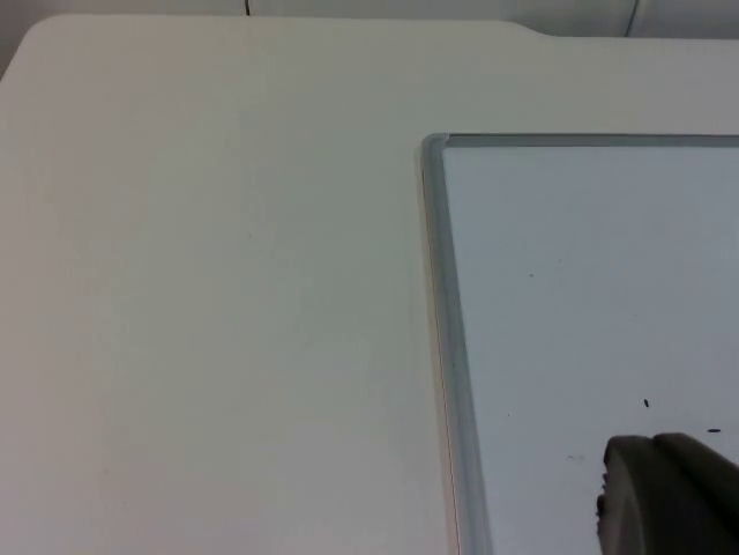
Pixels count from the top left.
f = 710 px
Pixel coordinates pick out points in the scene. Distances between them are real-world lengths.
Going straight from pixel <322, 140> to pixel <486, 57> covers 0.205 m.
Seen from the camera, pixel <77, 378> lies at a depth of 0.433 m.
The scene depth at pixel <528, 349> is 0.461 m.
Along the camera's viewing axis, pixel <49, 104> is 0.611 m out.
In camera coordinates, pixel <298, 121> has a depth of 0.612 m.
